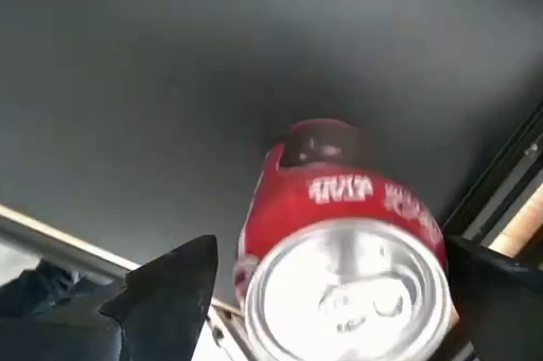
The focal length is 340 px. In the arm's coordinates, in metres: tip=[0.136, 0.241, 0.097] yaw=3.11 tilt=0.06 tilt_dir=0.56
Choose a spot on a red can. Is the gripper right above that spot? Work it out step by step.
Red can: at (344, 276)
Spot straight below the gripper: (328, 250)
Error right in the image ≈ 0.003 m
Error up in the image ≈ 0.009 m (measured in the arm's xy plane; from this camera angle, the point appears below the landing spot)
Image right, in the arm's axes = (cos(yaw), sin(yaw)) = (cos(3.11), sin(3.11)) = (-1.000, 0.032)
Image up, in the arm's axes = (-sin(yaw), cos(yaw)) = (-0.032, -1.000)
Move = error right × image right + error up × image up = 0.003 × (-1.000, 0.032) + 0.009 × (-0.032, -1.000) = (-0.003, -0.009) m
Goal = tip + move = (0.136, 0.241) + (-0.003, -0.009) = (0.133, 0.232) m
Distance to move = √((-0.003)² + (-0.009)²) = 0.009 m
Lined up (within 0.02 m)? 0.009 < 0.02, so yes
